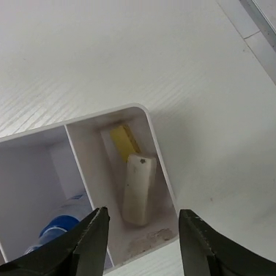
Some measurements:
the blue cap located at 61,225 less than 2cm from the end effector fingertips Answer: No.
